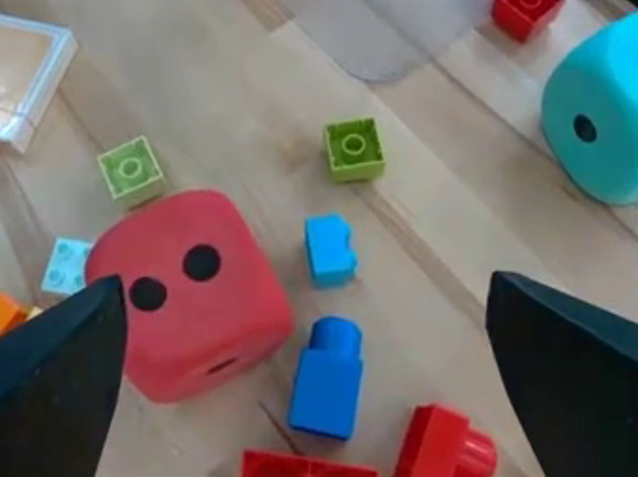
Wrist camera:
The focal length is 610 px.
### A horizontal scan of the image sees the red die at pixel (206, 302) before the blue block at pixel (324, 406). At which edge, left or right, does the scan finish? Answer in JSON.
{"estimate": "right"}

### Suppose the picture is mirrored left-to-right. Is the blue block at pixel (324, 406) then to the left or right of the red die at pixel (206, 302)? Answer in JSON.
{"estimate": "left"}

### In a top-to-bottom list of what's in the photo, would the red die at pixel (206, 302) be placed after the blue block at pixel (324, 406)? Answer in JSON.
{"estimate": "no"}

